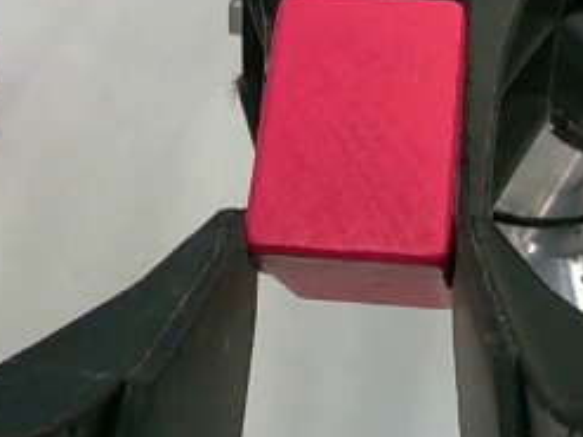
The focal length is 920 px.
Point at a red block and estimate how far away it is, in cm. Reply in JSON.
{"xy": [362, 121], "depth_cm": 14.3}
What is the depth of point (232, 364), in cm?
12.3
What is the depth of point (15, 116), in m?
0.529
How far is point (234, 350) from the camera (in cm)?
12.6
